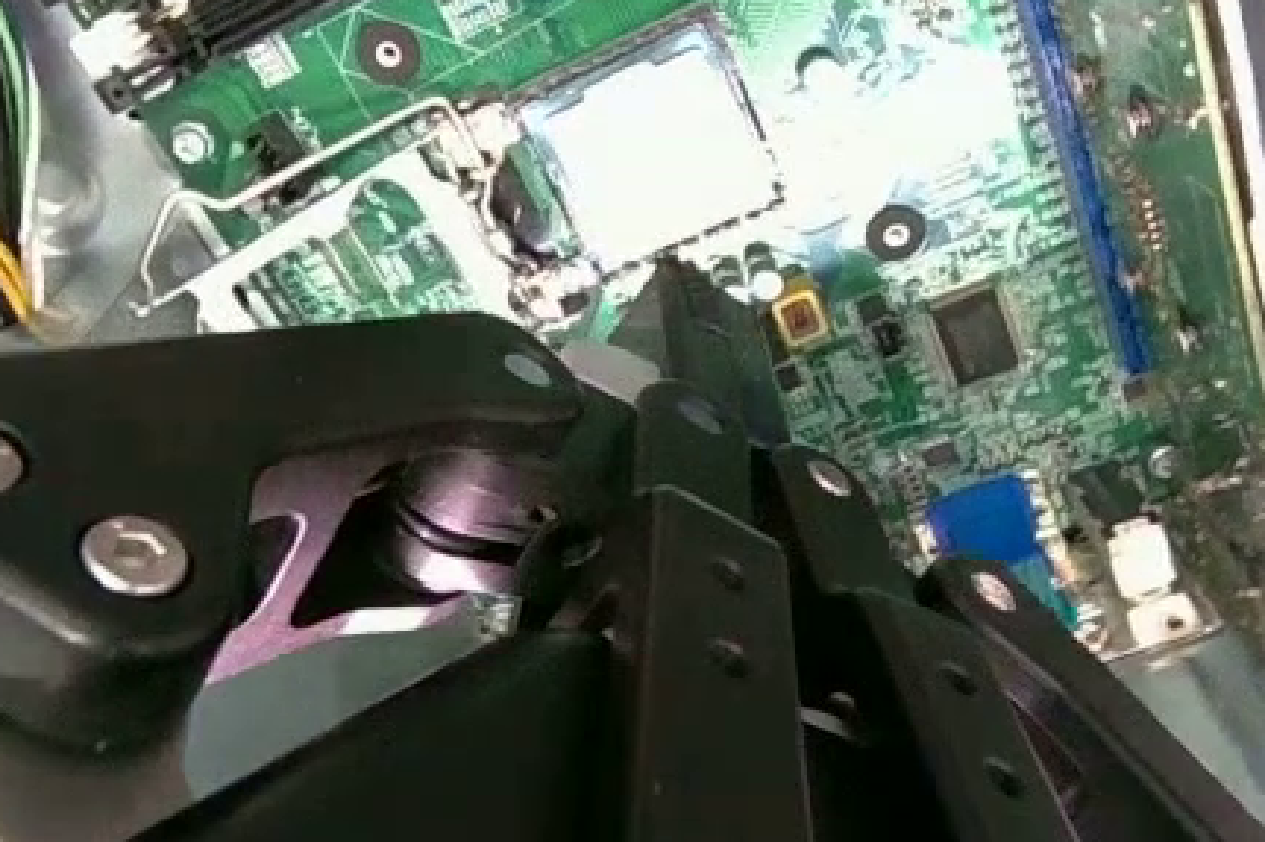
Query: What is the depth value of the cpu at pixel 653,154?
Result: The depth is 0.222 metres.
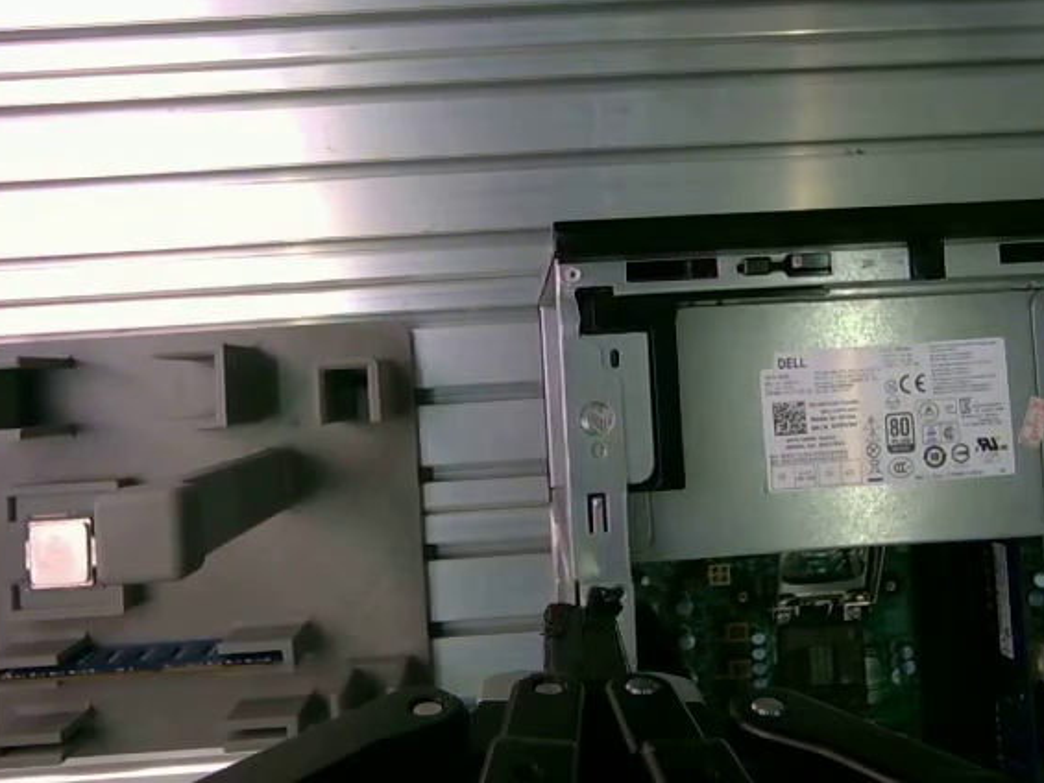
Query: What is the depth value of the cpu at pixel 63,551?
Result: The depth is 0.352 metres.
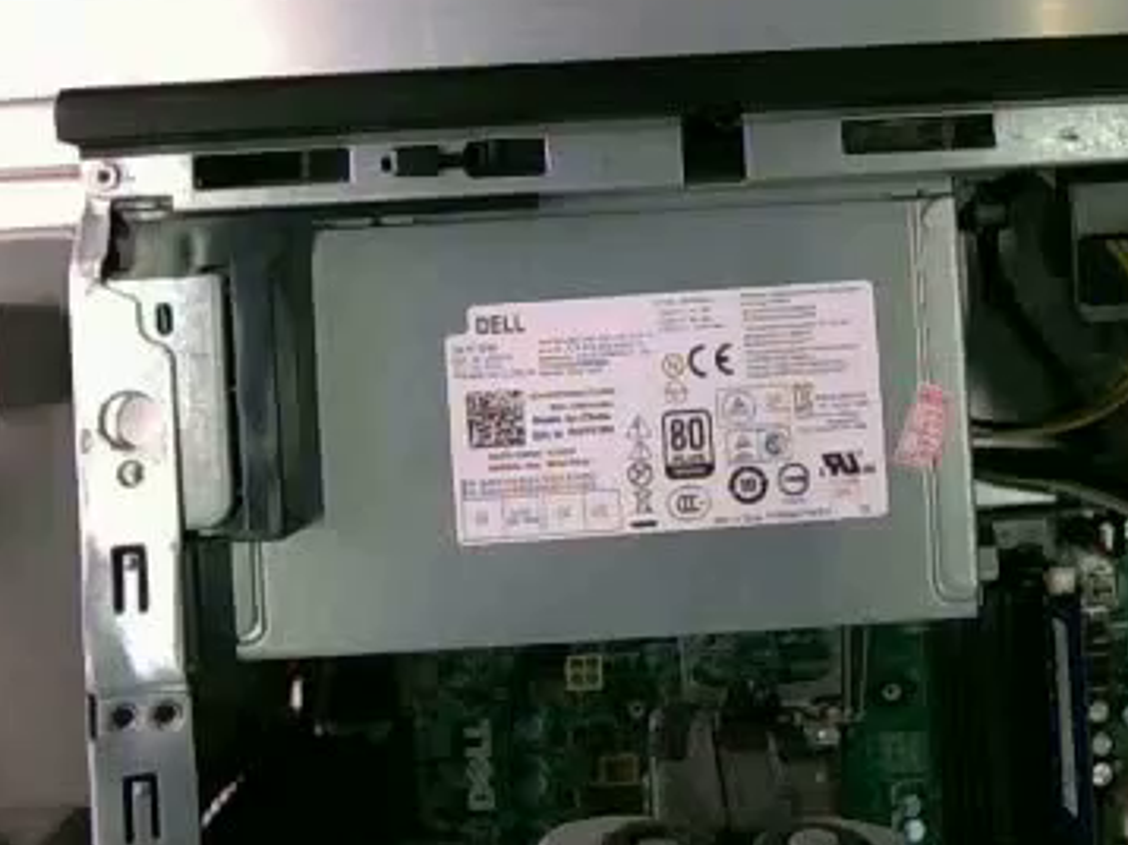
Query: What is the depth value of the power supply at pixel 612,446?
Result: The depth is 0.223 metres.
